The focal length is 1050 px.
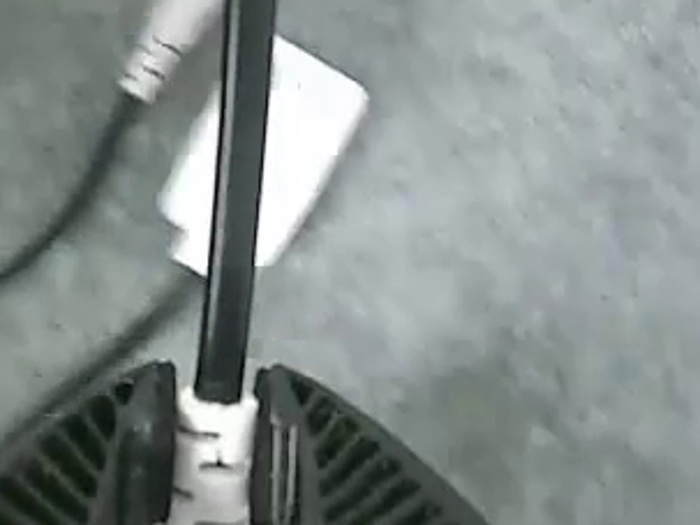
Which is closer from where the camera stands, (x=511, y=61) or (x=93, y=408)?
(x=93, y=408)

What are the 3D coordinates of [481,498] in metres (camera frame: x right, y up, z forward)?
(0.033, -0.059, 0.271)

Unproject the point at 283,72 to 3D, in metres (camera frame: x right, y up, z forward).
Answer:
(-0.018, 0.050, 0.274)

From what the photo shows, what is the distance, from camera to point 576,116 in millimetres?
299

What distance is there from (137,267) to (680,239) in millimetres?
150

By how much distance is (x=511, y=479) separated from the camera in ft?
0.899

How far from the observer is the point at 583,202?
0.294 meters

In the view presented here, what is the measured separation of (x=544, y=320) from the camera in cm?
28.4

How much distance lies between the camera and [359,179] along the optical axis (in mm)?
277

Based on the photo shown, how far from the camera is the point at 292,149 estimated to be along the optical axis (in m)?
0.272

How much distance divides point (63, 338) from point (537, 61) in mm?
151

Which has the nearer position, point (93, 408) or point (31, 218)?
point (93, 408)

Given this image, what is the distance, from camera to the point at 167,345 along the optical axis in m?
0.255

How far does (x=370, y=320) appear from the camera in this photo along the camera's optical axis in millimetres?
270

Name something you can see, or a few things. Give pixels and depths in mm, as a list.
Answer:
- white outlet socket [306,137]: 274 mm

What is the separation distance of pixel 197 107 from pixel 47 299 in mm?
62

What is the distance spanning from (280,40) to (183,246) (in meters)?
0.062

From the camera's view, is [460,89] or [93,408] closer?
[93,408]
